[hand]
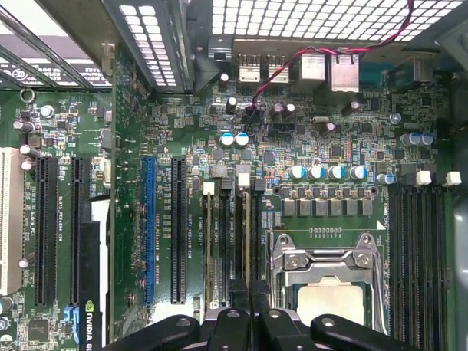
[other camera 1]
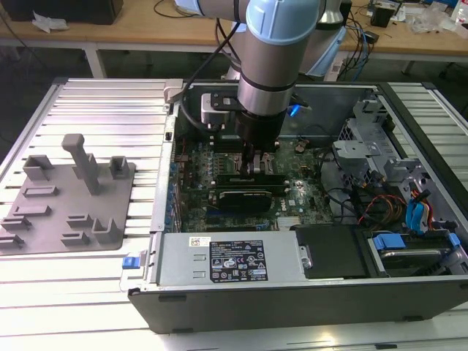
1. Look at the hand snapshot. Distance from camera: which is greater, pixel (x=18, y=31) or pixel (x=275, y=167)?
Pixel (x=275, y=167).
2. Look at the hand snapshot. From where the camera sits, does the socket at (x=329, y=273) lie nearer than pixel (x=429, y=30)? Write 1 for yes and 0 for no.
0
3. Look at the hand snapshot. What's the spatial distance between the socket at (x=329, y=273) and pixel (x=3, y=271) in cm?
Around 19 cm.
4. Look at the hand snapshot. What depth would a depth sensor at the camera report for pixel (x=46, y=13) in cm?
Around 11 cm.
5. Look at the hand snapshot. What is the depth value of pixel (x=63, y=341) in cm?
Around 19 cm.
